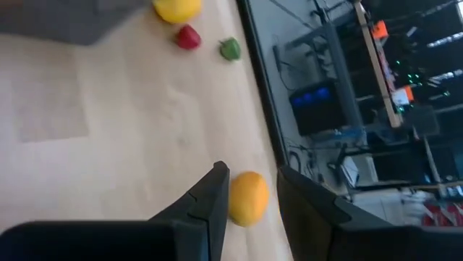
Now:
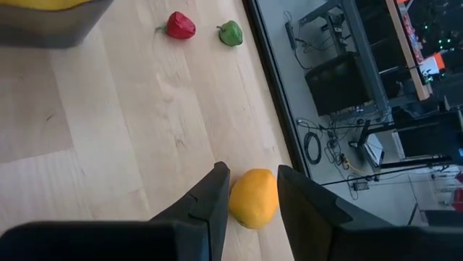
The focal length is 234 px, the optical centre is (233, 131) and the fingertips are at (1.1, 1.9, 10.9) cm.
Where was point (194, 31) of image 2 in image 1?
[200, 43]
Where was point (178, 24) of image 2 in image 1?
[186, 35]
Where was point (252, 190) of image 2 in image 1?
[245, 189]
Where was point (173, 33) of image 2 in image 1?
[182, 43]
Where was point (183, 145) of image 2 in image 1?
[184, 144]
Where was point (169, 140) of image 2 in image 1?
[173, 138]
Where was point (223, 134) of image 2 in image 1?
[220, 139]
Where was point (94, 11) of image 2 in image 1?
[116, 17]
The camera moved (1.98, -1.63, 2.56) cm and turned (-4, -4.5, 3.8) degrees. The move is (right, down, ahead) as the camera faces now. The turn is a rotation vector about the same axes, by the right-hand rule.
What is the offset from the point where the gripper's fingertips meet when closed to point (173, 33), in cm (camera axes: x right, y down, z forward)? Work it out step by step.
Same point in image 1: (182, 43)
Lens distortion: small
Corrected for the turn = (182, 43) rotated by (4, 4.5, -3.8) degrees = (193, 28)
Shift in x = 193 - 173 = 20 px
Pixels from centre = 193 - 233 = -40 px
Depth = (focal length * move right - pixels from centre * move ahead) / shift = (234 * 1.98 - (-40) * 2.56) / 20 = (463.32 - (-102.4)) / 20 = 565.72 / 20 = 28.3 cm
Right of the camera = (x - centre x) * depth / focal length = (173 - 233) * 28.3 / 234 = -7.3 cm
Down from the camera = (y - centre y) * depth / focal length = (33 - 131) * 28.3 / 234 = -11.9 cm
From the fingertips = (right, down, depth) - fingertips = (-7.3, -11.9, 28.3) - (1.1, 1.9, 10.9) = (-8.4, -13.8, 17.4) cm
If I closed now, would that point be between the fingertips? no
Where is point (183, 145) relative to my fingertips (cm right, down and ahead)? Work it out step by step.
Same point in image 1: (184, 144)
Lens distortion: small
Corrected for the turn = (184, 144) rotated by (4, 4.5, -3.8) degrees = (203, 130)
Shift in x = 203 - 183 = 20 px
Pixels from centre = 203 - 233 = -30 px
Depth = (focal length * move right - pixels from centre * move ahead) / shift = (234 * 1.98 - (-30) * 2.56) / 20 = (463.32 - (-76.8)) / 20 = 540.12 / 20 = 27.0 cm
Right of the camera = (x - centre x) * depth / focal length = (183 - 233) * 27.0 / 234 = -5.8 cm
Down from the camera = (y - centre y) * depth / focal length = (145 - 131) * 27.0 / 234 = 1.6 cm
From the fingertips = (right, down, depth) - fingertips = (-5.8, 1.6, 27.0) - (1.1, 1.9, 10.9) = (-6.9, -0.3, 16.1) cm
If I closed now, would that point be between the fingertips? no
